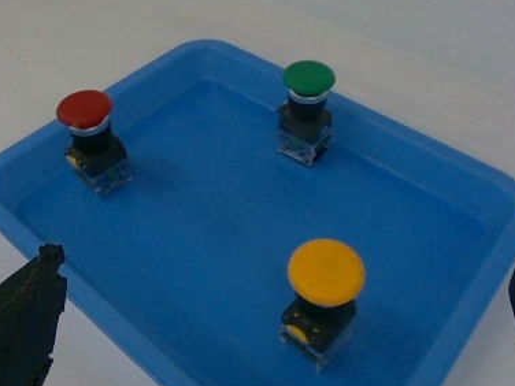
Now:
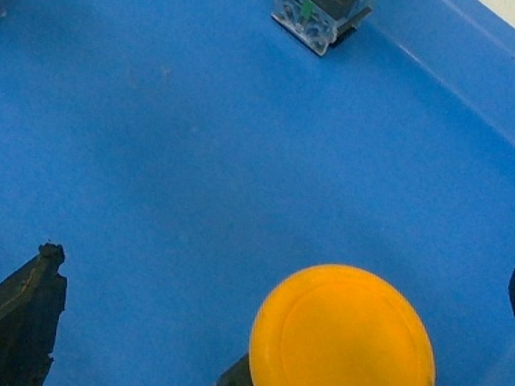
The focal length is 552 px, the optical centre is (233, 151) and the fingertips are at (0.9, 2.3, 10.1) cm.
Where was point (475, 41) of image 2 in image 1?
[395, 141]
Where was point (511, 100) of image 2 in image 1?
[423, 168]
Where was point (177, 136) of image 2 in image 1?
[239, 222]
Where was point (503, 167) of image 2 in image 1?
[427, 206]
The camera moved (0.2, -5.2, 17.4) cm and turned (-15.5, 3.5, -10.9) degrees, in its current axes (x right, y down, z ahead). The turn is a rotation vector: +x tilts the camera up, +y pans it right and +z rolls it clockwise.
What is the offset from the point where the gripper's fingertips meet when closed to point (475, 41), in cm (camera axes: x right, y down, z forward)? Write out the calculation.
Match in image 1: (395, 141)
Lens distortion: small
With the camera's turn undone = (395, 141) rotated by (15.5, -3.5, 10.9) degrees = (377, 18)
Shift in x = 377 - 475 = -98 px
Pixels from centre = 377 - 233 = 144 px
Depth = (focal length * move right - pixels from centre * move ahead) / shift = (552 * 0.2 - 144 * 17.4) / (-98) = (110.4 - 2505.6) / (-98) = -2395.2 / (-98) = 24.4 cm
Right of the camera = (x - centre x) * depth / focal length = (475 - 233) * 24.4 / 552 = 10.7 cm
Down from the camera = (y - centre y) * depth / focal length = (41 - 151) * 24.4 / 552 = -4.9 cm
From the fingertips = (right, down, depth) - fingertips = (10.7, -4.9, 24.4) - (0.9, 2.3, 10.1) = (9.8, -7.2, 14.3) cm
Between the fingers? no
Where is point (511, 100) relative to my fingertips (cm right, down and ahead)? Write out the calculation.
Match in image 1: (423, 168)
Lens distortion: small
With the camera's turn undone = (423, 168) rotated by (15.5, -3.5, 10.9) degrees = (397, 51)
Shift in x = 397 - 511 = -114 px
Pixels from centre = 397 - 233 = 164 px
Depth = (focal length * move right - pixels from centre * move ahead) / shift = (552 * 0.2 - 164 * 17.4) / (-114) = (110.4 - 2853.6) / (-114) = -2743.2 / (-114) = 24.1 cm
Right of the camera = (x - centre x) * depth / focal length = (511 - 233) * 24.1 / 552 = 12.1 cm
Down from the camera = (y - centre y) * depth / focal length = (100 - 151) * 24.1 / 552 = -2.2 cm
From the fingertips = (right, down, depth) - fingertips = (12.1, -2.2, 24.1) - (0.9, 2.3, 10.1) = (11.2, -4.5, 14.0) cm
Between the fingers? no
